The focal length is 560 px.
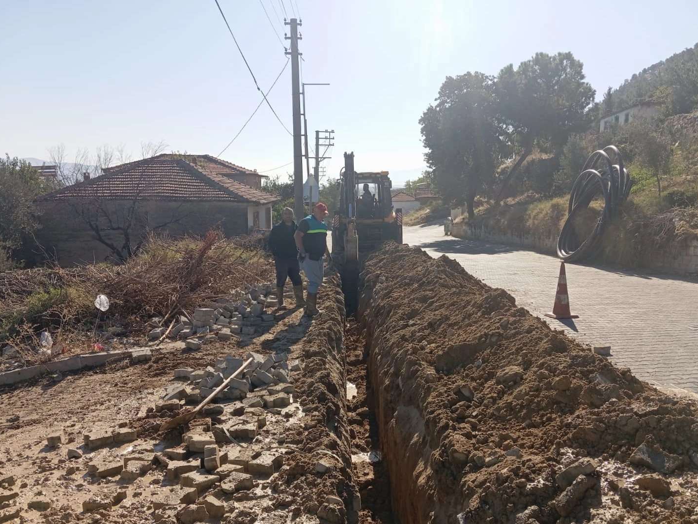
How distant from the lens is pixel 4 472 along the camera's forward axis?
4.44 meters

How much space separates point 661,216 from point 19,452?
1426 cm

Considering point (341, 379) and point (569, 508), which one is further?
point (341, 379)

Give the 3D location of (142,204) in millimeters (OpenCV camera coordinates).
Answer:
(-7314, -2030, 20119)

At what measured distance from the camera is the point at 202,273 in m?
10.8

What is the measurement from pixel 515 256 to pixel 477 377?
50.5 feet

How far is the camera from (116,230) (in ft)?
64.7

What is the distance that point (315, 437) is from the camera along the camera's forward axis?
4.56m

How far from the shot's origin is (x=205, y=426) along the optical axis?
4922 mm

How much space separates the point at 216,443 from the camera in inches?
182

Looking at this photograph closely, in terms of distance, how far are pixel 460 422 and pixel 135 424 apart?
116 inches

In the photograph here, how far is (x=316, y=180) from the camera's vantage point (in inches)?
1106

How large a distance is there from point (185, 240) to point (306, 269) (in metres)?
6.05

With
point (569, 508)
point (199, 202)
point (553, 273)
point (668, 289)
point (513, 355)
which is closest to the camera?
point (569, 508)

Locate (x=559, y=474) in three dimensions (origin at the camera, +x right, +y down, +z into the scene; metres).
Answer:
(1.10, 1.11, 2.94)

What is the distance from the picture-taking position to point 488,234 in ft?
94.6

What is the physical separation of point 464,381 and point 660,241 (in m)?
10.9

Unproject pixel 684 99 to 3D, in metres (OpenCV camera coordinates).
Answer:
(17.25, -8.38, 28.69)

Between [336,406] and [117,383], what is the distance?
2.82m

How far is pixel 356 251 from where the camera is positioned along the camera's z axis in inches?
594

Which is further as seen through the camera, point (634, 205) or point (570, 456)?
point (634, 205)

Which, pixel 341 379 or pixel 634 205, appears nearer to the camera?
pixel 341 379

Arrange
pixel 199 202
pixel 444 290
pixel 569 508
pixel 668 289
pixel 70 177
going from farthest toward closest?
pixel 70 177, pixel 199 202, pixel 668 289, pixel 444 290, pixel 569 508
